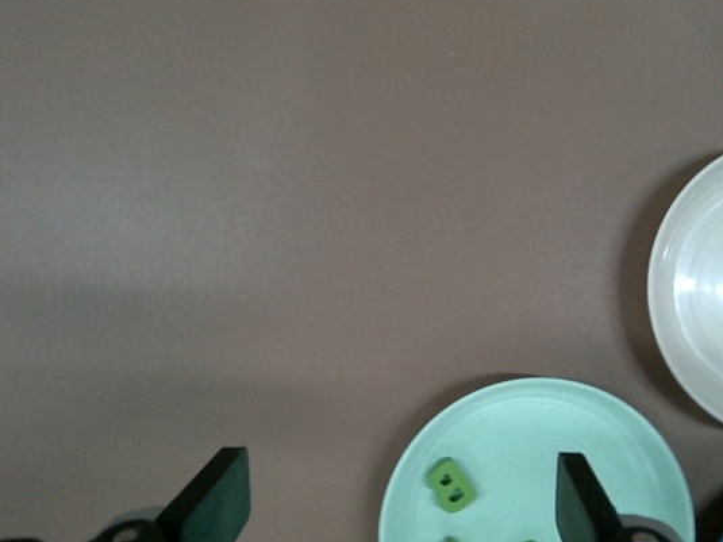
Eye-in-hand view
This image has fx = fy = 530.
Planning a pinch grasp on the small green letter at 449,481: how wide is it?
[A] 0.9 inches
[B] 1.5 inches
[A]
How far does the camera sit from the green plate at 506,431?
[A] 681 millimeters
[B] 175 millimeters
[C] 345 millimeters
[C]
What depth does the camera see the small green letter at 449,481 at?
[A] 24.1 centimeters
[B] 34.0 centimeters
[B]
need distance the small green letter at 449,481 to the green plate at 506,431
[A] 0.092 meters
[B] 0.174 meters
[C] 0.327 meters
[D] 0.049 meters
[D]
